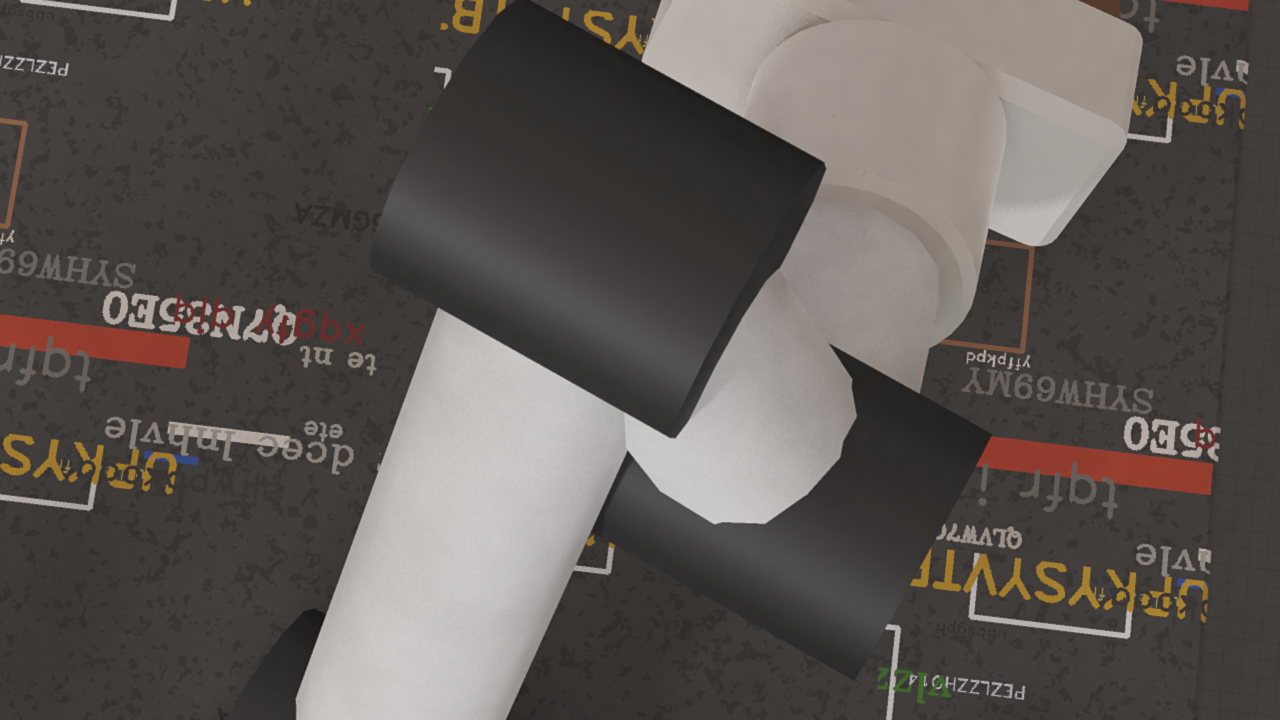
- The spot at (1270, 93) — depth? No need to be exact. Write numbers in words.
- Eighty inches
- Straight-line distance, the spot at (498, 446) to the spot at (468, 589)? No need to be exact. Write numbers in words.
- Two inches
- Estimate depth: the spot at (1090, 56). No need to be exact. Write numbers in words.
- Thirty-two inches
- how far away is the spot at (426, 516) from the camera in this shot
No need to be exact. Write numbers in words.
- Twenty-seven inches
- Say how far the spot at (1270, 93) is from the spot at (1090, 56). No need to be exact. Write numbers in words.
- Fifty inches
- The spot at (606, 439) — depth? No need to be exact. Write numbers in words.
- Twenty-six inches
- Is the spot at (468, 589) nearer than 10 inches to the camera or not? Write 1 for yes and 0 for no.
- 0
